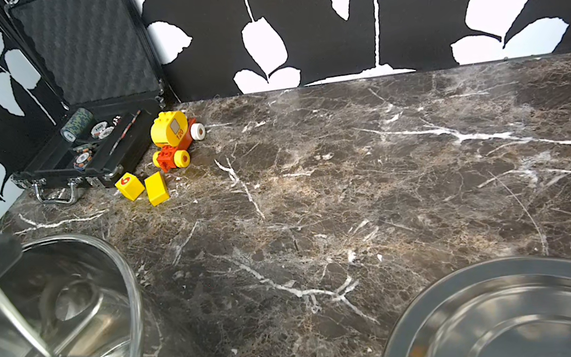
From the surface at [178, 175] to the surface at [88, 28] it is 328 millimetres.
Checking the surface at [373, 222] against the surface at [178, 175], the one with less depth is the surface at [373, 222].
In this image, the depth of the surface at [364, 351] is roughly 304 millimetres.
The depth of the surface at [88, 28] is 653 millimetres.
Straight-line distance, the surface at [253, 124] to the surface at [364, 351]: 395 millimetres.
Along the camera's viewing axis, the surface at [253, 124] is 598 millimetres out.
